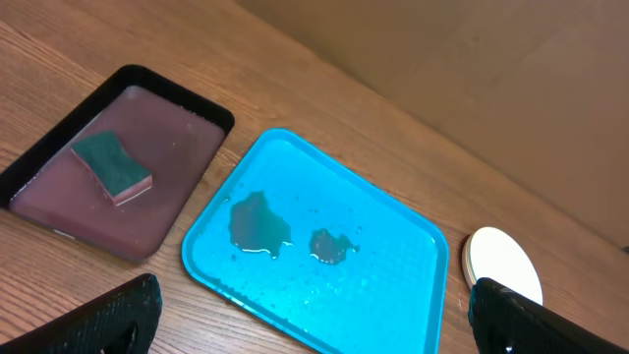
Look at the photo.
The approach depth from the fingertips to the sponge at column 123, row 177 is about 0.296 meters.
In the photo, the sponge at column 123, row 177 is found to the left of the gripper.
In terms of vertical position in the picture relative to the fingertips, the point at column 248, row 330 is further down.
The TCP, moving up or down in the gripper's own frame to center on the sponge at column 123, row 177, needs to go 0.107 meters down.
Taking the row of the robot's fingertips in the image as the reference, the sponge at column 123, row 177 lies above it.
